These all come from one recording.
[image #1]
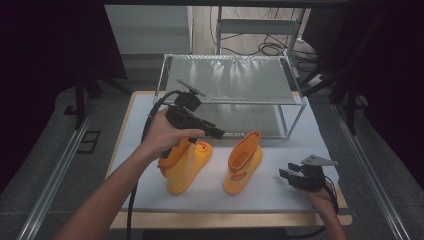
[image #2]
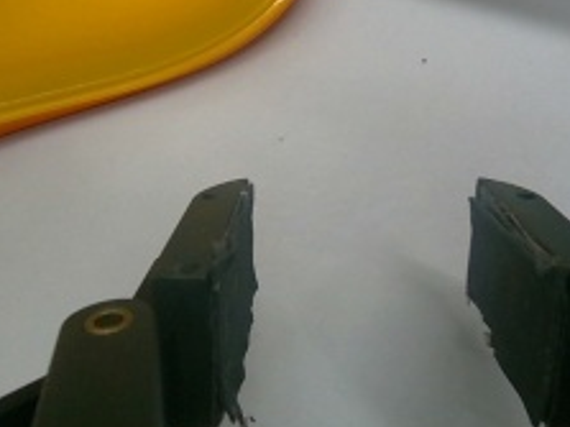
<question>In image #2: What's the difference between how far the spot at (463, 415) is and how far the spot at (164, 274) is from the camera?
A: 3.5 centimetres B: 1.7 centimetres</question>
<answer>A: 3.5 centimetres</answer>
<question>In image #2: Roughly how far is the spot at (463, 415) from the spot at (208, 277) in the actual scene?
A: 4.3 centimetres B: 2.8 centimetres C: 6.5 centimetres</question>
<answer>C: 6.5 centimetres</answer>
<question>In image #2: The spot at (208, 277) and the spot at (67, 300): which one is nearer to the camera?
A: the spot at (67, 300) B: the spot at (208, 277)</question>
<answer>B: the spot at (208, 277)</answer>
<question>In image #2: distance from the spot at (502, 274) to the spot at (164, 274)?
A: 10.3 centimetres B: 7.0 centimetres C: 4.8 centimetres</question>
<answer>C: 4.8 centimetres</answer>
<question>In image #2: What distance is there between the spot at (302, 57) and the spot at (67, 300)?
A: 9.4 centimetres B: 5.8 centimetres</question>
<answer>A: 9.4 centimetres</answer>
